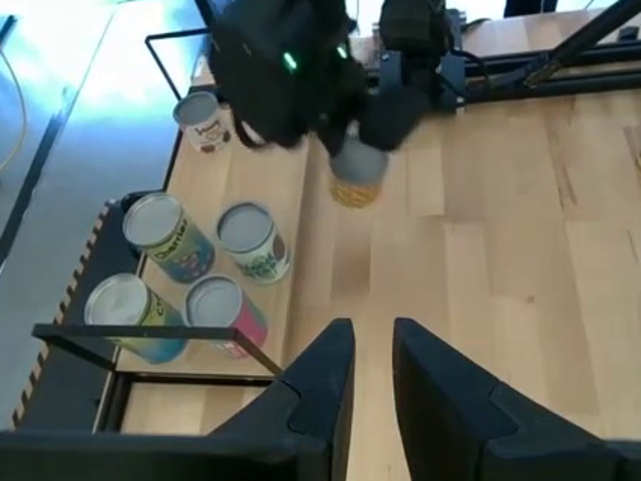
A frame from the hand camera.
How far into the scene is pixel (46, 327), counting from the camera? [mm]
Somewhere near 451 millimeters.
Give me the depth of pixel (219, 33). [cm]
About 31.7 centimeters from the camera.
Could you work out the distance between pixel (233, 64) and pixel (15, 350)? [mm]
I'd say 1731 millimeters.
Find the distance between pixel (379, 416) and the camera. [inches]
20.4 inches, roughly.
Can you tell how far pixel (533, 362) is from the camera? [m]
0.514 meters.
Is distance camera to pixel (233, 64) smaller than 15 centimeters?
no
